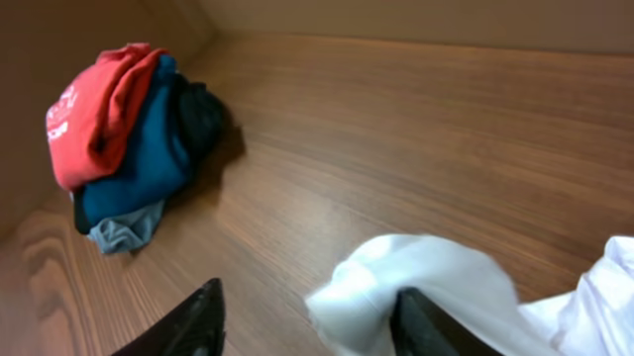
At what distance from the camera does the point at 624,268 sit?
22.0cm

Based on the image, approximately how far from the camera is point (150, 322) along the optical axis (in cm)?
37.9

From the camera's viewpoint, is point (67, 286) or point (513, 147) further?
point (67, 286)

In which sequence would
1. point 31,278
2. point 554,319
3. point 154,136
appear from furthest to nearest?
point 31,278 → point 154,136 → point 554,319

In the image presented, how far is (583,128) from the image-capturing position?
0.979 feet

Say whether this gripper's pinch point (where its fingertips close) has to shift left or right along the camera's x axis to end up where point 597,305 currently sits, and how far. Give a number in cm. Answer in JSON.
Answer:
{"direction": "right", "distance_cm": 19.5}

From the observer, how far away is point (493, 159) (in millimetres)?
319

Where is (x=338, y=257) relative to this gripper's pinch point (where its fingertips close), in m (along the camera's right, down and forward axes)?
(0.025, 0.048, 0.233)

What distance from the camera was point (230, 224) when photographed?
0.416 m

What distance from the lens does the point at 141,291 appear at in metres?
0.414

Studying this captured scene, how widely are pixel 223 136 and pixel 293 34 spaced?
26.9cm

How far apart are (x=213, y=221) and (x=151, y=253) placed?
0.105m

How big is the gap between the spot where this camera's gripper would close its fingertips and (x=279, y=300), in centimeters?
25.2

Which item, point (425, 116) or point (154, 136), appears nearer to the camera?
point (425, 116)

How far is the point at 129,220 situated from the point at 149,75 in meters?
0.207

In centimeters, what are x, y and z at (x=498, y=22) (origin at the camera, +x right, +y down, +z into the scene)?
(21.7, -18.2, 37.4)

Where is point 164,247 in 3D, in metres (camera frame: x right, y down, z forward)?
(-0.206, 0.098, 0.442)

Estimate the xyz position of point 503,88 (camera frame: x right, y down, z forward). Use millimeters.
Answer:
(215, -100, 361)

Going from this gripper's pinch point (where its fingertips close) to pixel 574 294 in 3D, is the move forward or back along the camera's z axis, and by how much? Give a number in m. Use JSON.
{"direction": "forward", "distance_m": 0.137}

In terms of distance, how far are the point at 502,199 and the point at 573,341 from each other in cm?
12.0

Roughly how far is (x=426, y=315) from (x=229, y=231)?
367 millimetres

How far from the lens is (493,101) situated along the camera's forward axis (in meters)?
0.357

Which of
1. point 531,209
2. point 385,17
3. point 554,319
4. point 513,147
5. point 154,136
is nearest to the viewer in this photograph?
point 554,319

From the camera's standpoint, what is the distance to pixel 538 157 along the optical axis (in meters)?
0.301

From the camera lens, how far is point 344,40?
555 millimetres

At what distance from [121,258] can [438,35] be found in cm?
55.4

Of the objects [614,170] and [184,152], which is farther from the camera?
[184,152]
